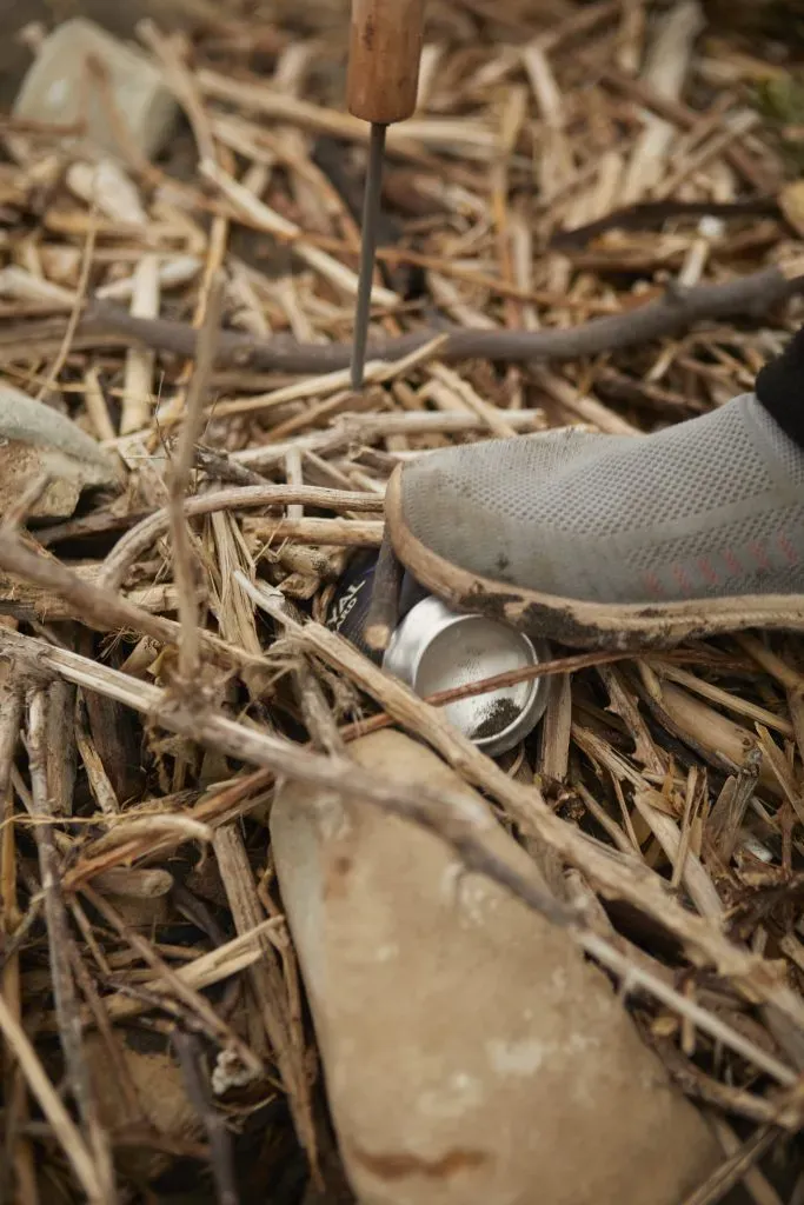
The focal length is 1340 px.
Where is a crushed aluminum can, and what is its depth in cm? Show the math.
Pixel: (450, 657)
Opposite edges: (341, 583), (539, 719)
Size in the image = √((539 - 341)² + (719 - 583)²) = 240 px
Physical size ≈ 9.6 cm
Depth = focal length · physical size / size in the image = 1340 · 9.6 / 240 = 53.6 cm
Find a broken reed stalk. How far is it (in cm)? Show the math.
Pixel: (183, 486)
Opposite edges: (183, 678), (218, 272)
Size in the image = √((218 - 183)² + (678 - 272)²) = 408 px
Physical size ≈ 13.1 cm
Depth = focal length · physical size / size in the image = 1340 · 13.1 / 408 = 43.0 cm
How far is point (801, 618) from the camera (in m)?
0.54
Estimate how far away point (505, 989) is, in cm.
45.0
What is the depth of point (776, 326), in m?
0.73
